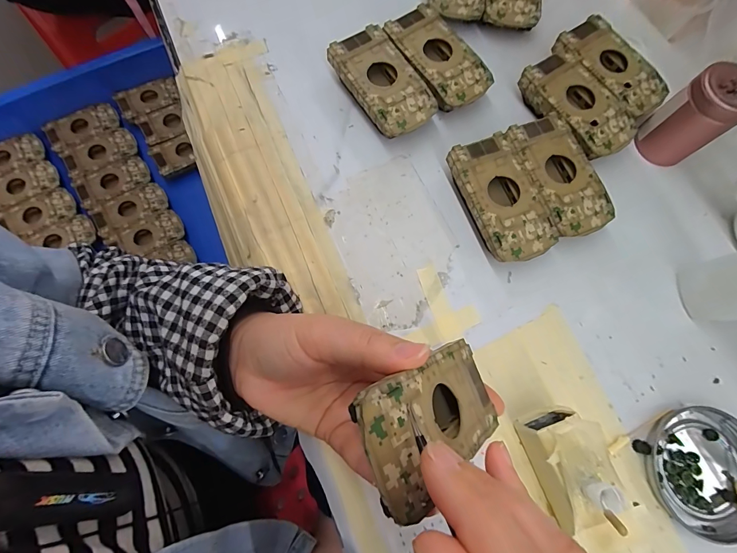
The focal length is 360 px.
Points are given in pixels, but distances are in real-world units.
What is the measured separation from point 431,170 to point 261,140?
140 mm

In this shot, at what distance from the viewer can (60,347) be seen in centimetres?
18.1

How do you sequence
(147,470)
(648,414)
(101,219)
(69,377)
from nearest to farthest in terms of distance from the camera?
(69,377)
(147,470)
(648,414)
(101,219)

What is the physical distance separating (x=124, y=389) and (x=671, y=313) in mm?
377

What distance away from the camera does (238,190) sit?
0.274 m

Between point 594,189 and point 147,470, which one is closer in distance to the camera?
point 147,470

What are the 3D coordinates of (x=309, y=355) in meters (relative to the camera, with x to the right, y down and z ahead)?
(-0.029, 0.039, 0.178)

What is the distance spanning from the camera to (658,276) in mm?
278

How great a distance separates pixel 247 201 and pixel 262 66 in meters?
0.133

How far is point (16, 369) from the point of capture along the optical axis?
0.167 metres

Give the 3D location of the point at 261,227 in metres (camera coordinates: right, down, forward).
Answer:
(-0.080, -0.037, 0.267)

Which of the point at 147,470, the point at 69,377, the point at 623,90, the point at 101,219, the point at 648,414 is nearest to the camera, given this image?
the point at 69,377

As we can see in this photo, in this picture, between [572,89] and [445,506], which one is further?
[572,89]

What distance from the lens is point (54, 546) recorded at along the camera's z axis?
0.163 metres

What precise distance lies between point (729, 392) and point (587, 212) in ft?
0.533

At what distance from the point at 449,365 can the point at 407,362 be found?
37 millimetres

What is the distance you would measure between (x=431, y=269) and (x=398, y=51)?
0.602ft

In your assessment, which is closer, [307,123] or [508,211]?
[508,211]

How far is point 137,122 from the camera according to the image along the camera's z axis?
1.745ft

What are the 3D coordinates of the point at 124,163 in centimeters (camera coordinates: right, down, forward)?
(-35.2, -16.3, 51.6)

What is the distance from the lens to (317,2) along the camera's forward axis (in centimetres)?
46.4

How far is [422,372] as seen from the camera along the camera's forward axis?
163 mm

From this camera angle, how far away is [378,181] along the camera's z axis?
28.7 cm
